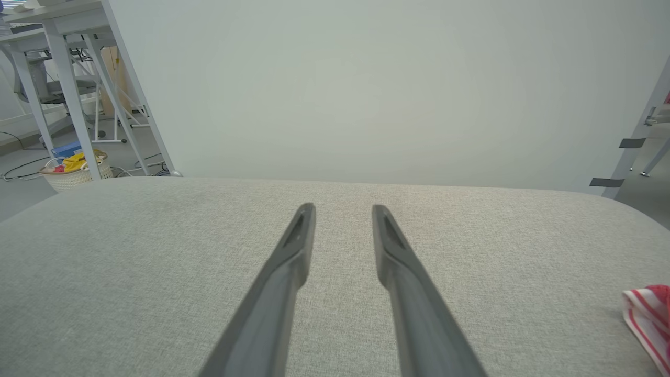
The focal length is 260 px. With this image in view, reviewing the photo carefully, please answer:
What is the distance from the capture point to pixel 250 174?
76.2 centimetres

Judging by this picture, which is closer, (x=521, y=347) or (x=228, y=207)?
(x=521, y=347)

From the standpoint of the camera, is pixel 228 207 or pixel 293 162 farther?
pixel 293 162

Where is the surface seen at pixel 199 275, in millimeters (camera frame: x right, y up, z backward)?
(-143, -93, -269)

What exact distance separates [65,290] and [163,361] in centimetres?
17.2

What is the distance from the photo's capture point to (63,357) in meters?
0.204

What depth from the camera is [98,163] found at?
1158mm

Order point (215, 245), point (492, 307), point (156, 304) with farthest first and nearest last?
point (215, 245)
point (156, 304)
point (492, 307)

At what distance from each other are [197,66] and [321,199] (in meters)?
0.514

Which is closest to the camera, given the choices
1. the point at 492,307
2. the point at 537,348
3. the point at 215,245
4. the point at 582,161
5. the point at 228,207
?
the point at 537,348

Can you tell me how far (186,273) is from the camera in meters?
0.273

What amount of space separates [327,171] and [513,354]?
55.9 centimetres

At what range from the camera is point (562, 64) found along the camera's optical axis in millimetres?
457

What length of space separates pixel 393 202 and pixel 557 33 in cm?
43.4

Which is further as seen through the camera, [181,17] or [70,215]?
[181,17]

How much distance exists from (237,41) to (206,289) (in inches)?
21.67

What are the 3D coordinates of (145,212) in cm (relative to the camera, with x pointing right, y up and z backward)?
(-29.0, -3.8, -38.7)

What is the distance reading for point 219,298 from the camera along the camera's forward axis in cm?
24.3

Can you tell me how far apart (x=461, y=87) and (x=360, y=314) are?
493 mm

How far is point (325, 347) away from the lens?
0.656 feet

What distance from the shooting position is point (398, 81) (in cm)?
54.2

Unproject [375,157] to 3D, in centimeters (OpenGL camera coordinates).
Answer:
(10.2, 7.4, -64.3)

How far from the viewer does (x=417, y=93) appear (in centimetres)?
54.4
